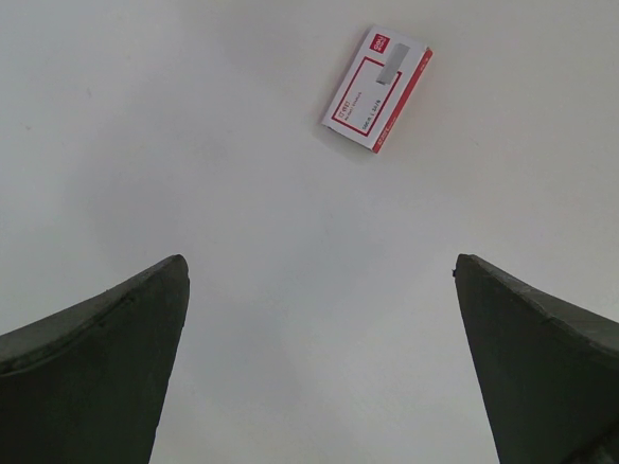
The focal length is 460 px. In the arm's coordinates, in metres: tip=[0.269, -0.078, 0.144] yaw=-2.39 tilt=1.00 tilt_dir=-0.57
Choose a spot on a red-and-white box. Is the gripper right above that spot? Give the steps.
Red-and-white box: at (391, 60)
Going straight down, the gripper lands at: (403, 256)
Gap right in the picture ≈ -0.003 m
Gap up in the picture ≈ 0.118 m
Picture right, in the arm's axes = (cos(yaw), sin(yaw)) = (cos(-2.39), sin(-2.39)) = (-0.731, -0.683)
Picture up, in the arm's axes = (-sin(yaw), cos(yaw)) = (0.683, -0.731)
Move = gap right · picture right + gap up · picture up = -0.003 · (-0.731, -0.683) + 0.118 · (0.683, -0.731) = (0.083, -0.084) m
Target = tip + move = (0.269, -0.078) + (0.083, -0.084) = (0.352, -0.162) m
Length of the move = √(0.083² + (-0.084)²) = 0.118 m
Lined up (within 0.02 m)? 0.118 ≥ 0.02, so no
